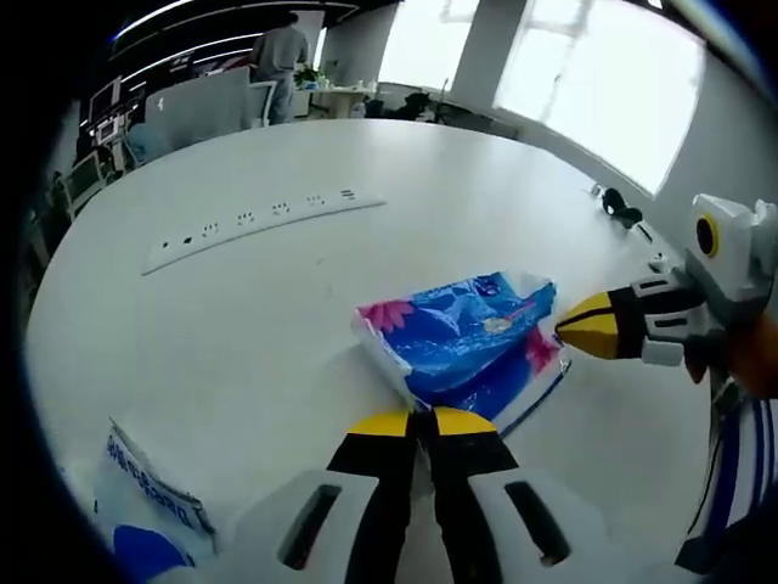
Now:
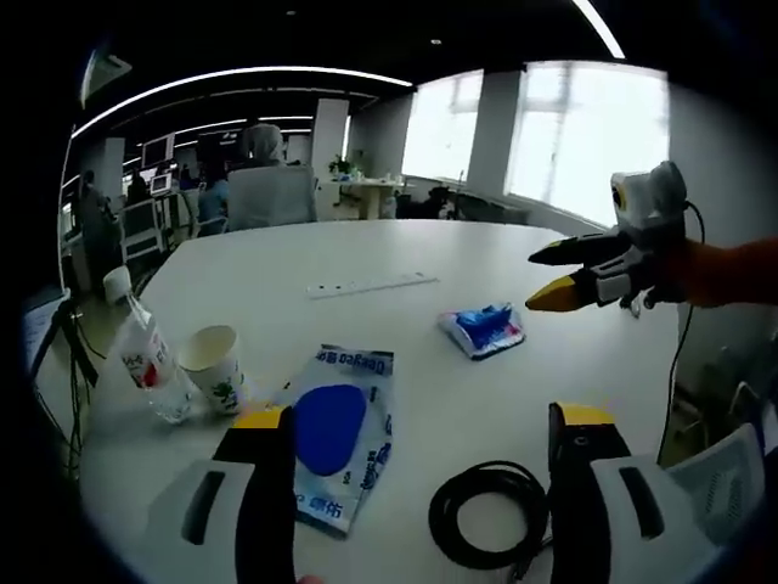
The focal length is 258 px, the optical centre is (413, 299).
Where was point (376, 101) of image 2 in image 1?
[355, 11]
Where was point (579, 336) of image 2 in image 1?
hidden
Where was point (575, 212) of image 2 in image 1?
[575, 140]
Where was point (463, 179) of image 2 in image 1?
[447, 89]
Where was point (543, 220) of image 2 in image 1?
[538, 140]
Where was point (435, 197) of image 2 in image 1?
[412, 104]
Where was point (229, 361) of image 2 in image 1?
out of view
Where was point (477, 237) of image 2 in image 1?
[457, 147]
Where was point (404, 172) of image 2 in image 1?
[379, 79]
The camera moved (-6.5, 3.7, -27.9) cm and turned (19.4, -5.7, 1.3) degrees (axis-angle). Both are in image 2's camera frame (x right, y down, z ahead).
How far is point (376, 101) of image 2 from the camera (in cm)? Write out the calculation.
In image 1: (355, 11)
Lens distortion: too large to triangulate
Estimated depth ≈ 451.8 cm
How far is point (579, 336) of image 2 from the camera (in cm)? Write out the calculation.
In image 1: hidden, so can't triangulate
Estimated depth ≈ 45.0 cm
